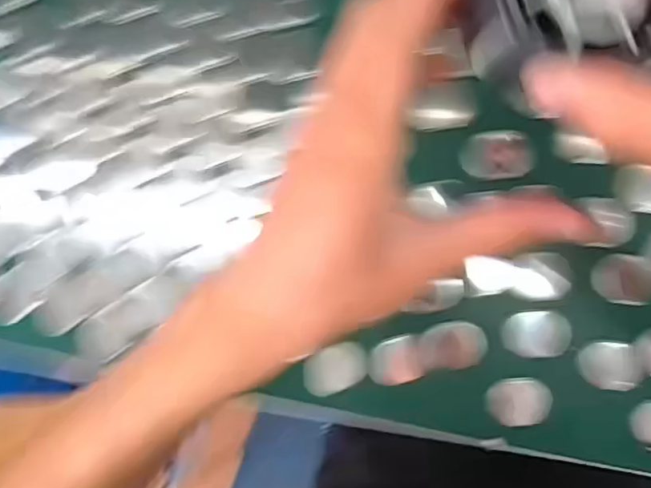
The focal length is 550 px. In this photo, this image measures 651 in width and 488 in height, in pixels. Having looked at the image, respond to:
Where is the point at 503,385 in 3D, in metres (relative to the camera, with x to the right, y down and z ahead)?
(0.114, 0.090, 0.339)

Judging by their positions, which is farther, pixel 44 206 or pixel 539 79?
pixel 44 206

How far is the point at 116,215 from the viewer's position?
0.38m

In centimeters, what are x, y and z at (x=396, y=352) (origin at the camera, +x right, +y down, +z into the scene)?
(4.7, 7.1, 35.2)

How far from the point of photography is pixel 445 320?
1.144 ft

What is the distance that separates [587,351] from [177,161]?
0.959 ft

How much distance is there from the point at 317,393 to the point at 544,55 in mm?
259

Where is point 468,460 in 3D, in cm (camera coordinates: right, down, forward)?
(12.9, 19.4, 47.7)

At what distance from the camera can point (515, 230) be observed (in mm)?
182

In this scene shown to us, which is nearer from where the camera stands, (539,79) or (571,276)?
(539,79)

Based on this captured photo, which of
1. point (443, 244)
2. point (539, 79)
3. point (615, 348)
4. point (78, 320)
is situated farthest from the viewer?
point (78, 320)

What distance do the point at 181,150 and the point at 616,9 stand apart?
0.29 metres

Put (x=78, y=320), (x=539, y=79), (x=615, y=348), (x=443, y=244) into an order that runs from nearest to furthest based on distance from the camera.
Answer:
1. (x=539, y=79)
2. (x=443, y=244)
3. (x=615, y=348)
4. (x=78, y=320)

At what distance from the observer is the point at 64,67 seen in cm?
38.8

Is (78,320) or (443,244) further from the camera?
(78,320)

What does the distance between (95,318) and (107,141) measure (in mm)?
118

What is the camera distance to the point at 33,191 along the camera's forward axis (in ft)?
1.27

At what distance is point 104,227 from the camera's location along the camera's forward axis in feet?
1.25

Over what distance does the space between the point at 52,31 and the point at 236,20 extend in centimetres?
12.3

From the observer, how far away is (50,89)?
1.272 feet

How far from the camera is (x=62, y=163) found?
0.39 metres

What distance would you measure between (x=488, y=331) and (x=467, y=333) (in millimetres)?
14

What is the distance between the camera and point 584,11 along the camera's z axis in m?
0.15
